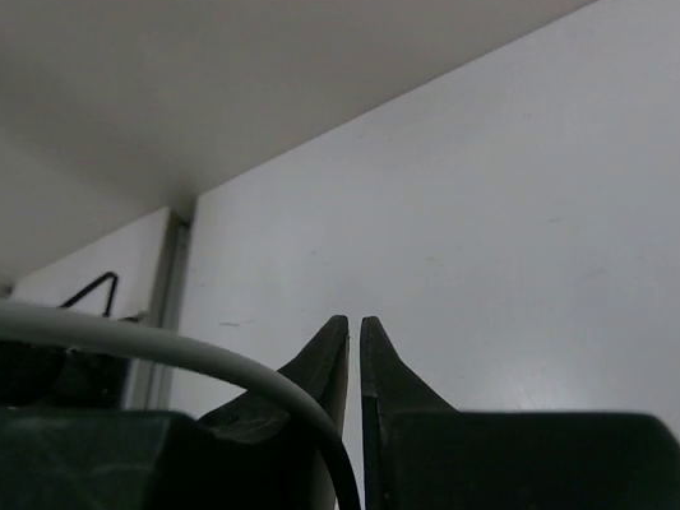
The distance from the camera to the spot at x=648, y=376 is 0.294 m.
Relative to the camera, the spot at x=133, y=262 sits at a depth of 0.655 m.
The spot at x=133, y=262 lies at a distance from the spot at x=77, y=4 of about 0.294 m.
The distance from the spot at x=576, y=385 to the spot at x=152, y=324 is 0.437 m.
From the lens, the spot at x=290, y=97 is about 0.628 m away.
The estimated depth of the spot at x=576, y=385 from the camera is 0.311 m.
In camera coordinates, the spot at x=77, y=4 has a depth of 0.532 m.
